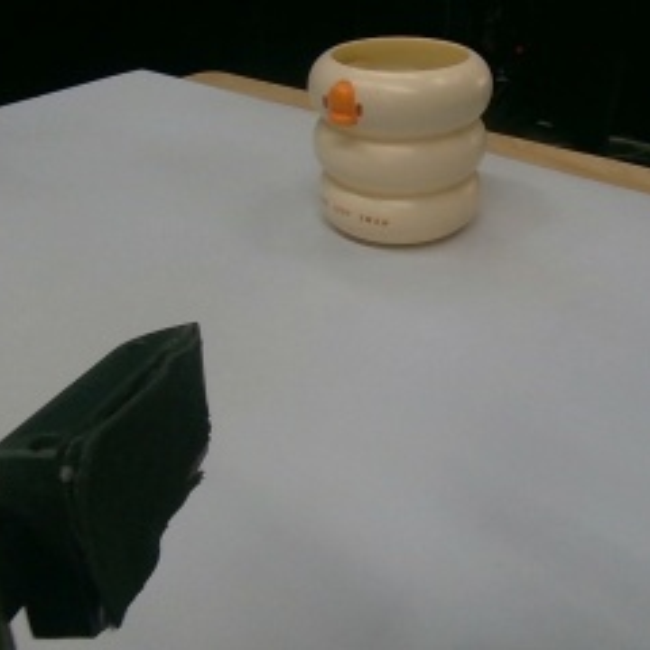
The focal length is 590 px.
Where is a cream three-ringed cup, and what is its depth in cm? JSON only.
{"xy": [402, 139], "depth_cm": 30.8}
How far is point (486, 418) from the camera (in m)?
0.242
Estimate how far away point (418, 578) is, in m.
0.187
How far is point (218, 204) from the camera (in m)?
0.398
